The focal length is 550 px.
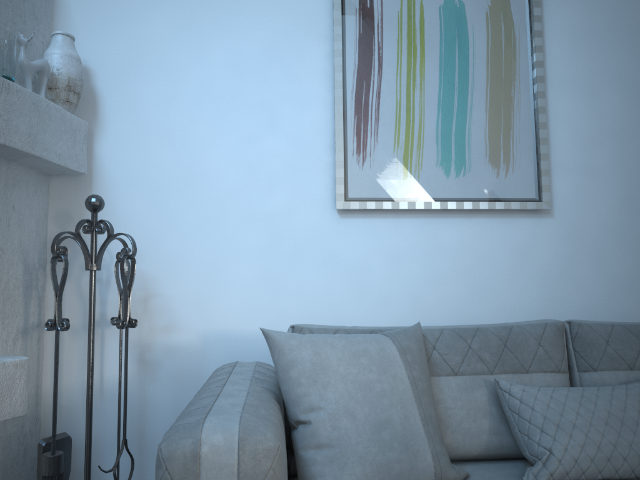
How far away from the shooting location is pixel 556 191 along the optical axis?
2528mm

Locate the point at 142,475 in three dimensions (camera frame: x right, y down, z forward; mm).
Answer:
(-727, 968, 2274)

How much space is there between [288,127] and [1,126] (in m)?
1.11

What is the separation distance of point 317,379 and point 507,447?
27.0 inches

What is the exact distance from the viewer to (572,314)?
8.14 feet

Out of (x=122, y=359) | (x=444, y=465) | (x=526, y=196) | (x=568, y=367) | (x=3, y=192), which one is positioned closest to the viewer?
(x=444, y=465)

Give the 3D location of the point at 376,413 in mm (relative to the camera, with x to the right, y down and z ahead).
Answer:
(144, 441, 1410)

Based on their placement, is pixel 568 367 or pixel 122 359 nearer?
pixel 568 367

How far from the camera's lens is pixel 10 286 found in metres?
2.05

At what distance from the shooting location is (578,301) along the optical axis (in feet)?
8.17

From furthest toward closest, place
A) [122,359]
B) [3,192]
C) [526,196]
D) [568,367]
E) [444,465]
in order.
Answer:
[526,196], [122,359], [3,192], [568,367], [444,465]

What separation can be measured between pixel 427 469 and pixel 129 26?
215 cm

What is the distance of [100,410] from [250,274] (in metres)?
0.83

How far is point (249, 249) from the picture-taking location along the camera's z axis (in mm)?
2394

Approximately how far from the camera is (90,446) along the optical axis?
197 centimetres

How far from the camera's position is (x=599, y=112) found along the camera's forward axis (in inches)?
102

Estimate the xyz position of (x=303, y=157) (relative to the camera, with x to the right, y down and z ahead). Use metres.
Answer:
(-0.07, -0.36, 2.45)

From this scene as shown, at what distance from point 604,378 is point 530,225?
874mm

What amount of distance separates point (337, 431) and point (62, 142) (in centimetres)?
156

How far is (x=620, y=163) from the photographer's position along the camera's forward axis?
257 centimetres

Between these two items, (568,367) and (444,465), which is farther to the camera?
(568,367)

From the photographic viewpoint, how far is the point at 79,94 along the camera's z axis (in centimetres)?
227

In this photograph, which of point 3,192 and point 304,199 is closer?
point 3,192
